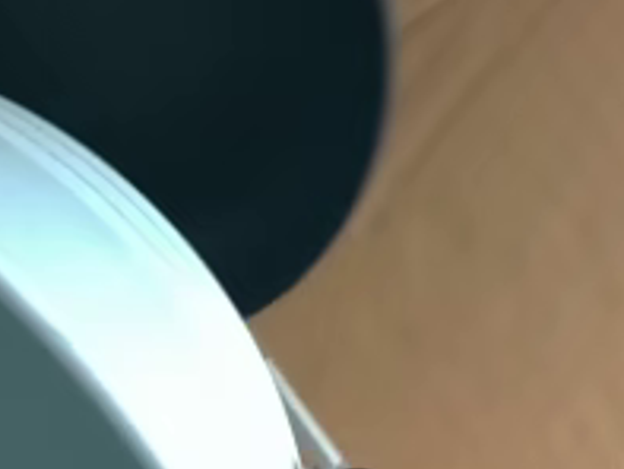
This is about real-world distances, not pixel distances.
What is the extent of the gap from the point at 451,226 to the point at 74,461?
1.942ft

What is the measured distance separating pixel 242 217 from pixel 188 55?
0.180 feet

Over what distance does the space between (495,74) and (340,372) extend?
0.232m

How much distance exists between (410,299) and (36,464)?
0.600m

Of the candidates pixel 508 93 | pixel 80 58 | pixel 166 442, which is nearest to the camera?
pixel 166 442

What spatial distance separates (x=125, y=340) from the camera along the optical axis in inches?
3.03

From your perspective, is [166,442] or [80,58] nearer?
[166,442]

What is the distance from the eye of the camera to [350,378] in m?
0.732

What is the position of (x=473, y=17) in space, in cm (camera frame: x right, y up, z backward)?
(10.6, 14.3, -67.0)

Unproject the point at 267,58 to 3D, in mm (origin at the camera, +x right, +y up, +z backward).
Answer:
(-14, 56, -322)

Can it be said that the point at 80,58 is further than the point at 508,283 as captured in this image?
No

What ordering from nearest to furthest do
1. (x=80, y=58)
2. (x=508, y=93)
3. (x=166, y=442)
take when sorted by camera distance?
(x=166, y=442) → (x=80, y=58) → (x=508, y=93)

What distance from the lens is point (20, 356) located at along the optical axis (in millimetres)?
123

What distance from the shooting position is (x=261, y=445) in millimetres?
88

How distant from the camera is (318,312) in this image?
72.3 cm

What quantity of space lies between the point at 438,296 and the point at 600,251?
0.370 ft

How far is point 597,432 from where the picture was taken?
2.392ft

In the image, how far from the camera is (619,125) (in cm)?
67.8

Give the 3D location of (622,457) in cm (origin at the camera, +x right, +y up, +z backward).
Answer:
(21.7, -15.5, -73.2)

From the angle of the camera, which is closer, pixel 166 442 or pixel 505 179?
pixel 166 442

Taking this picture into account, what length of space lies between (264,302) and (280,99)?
0.064 m

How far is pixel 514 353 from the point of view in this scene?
0.719 meters

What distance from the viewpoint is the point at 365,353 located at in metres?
0.727
